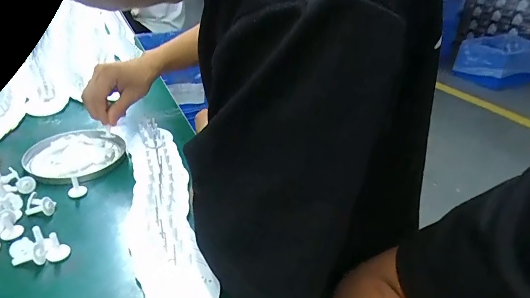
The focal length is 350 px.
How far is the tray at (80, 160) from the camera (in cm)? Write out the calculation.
Opposite edges: (20, 163), (125, 150)
Real size ≈ 15.2 cm
Apparent size = √((125 - 20)² + (163 - 150)²) = 106 px
Distance = focal length · real size / apparent size = 350 · 15.2 / 106 = 50.2 cm
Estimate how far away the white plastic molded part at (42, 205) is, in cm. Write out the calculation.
Opposite edges: (26, 204), (56, 203)
Real size ≈ 3.4 cm
Apparent size = √((56 - 26)² + (204 - 203)²) = 30 px
Distance = focal length · real size / apparent size = 350 · 3.4 / 30 = 39.7 cm
